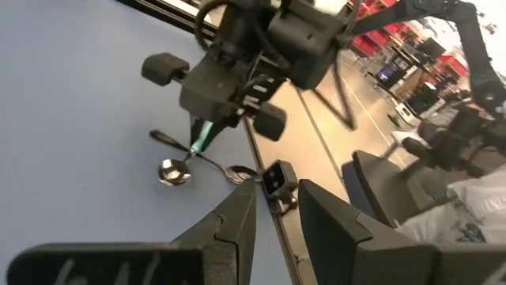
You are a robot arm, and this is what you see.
Input: Forward distance along the tool axis, fingertips to the spoon at pixel (238, 173)? Use mm. Roughly is fine.
Output: roughly 250 mm
Input: Sideways, where's the spoon at pixel (238, 173) compared to the fingertips? Use mm. Roughly is fine.
Output: 36 mm left
